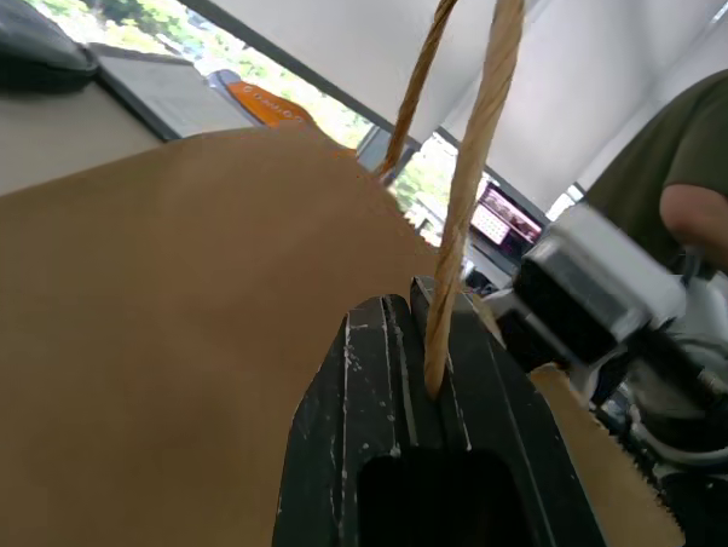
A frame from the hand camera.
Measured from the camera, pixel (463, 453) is 56 millimeters away.
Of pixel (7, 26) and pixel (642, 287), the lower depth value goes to pixel (642, 287).
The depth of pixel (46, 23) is 416 millimeters.
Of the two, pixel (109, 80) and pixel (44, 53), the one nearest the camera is pixel (44, 53).
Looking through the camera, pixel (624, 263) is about 164 millimeters away.
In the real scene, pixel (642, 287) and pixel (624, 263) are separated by 10 millimeters, point to point.
